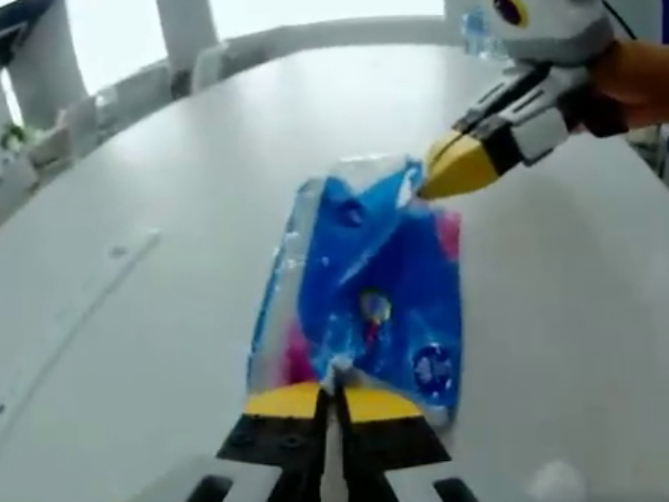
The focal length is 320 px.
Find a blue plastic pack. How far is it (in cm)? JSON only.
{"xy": [362, 297], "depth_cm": 14.0}
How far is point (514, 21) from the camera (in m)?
0.13
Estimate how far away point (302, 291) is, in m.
0.14
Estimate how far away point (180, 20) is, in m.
2.04
